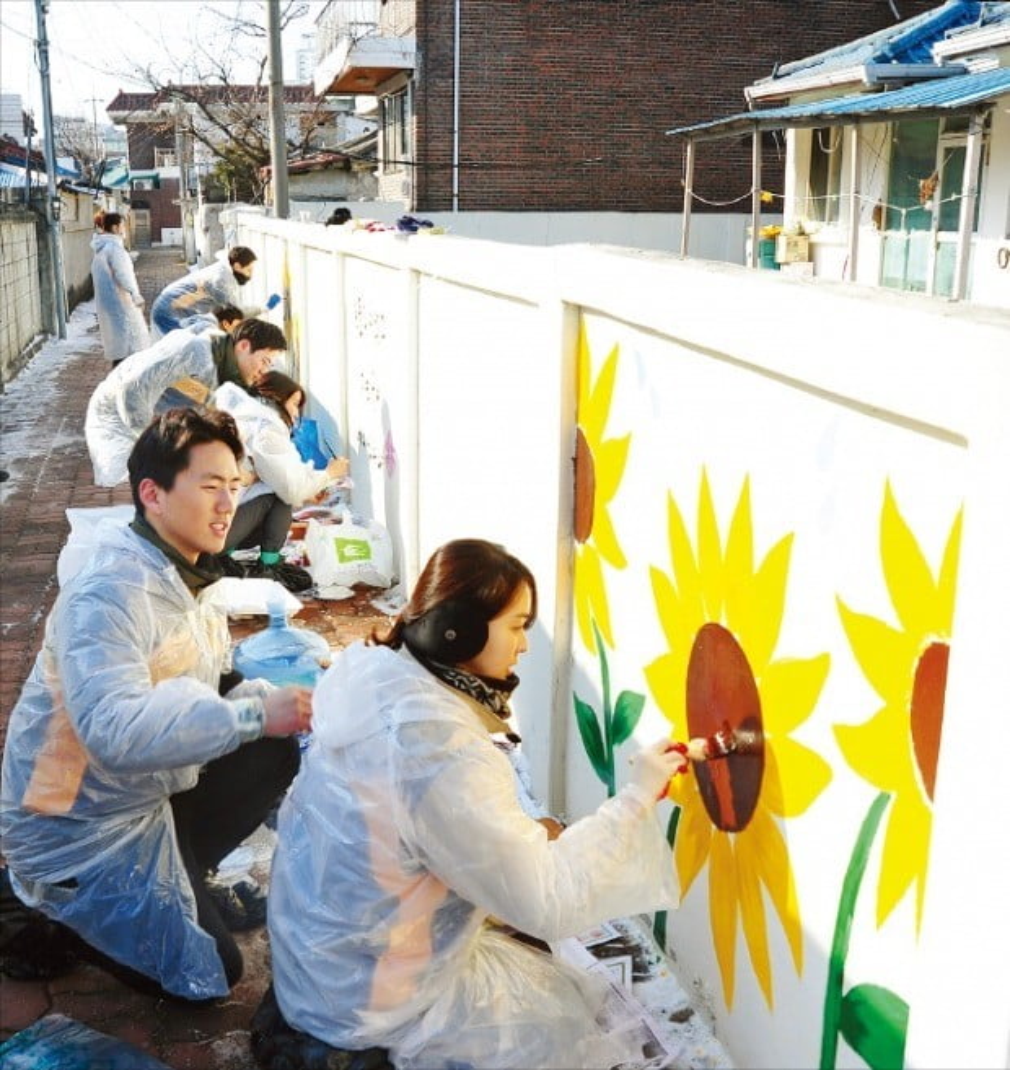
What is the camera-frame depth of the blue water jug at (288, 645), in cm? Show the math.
Edge pixels: (249, 636), (313, 686)
Real size parallel to the image plane ≈ 29.0 cm
Size in the image = √((313 − 249)² + (686 − 636)²) = 81 px
Focal length ≈ 1290 px
Depth = focal length × real size / size in the image = 1290 × 29.0 / 81 = 461.9 cm
